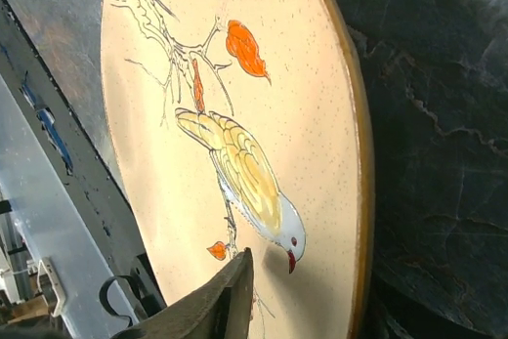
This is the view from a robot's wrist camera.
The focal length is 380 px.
| the cream bird plate at (237, 113) left/right of gripper | left |
| the cream bird plate at (237, 113) camera distance (cm) | 13.5 |
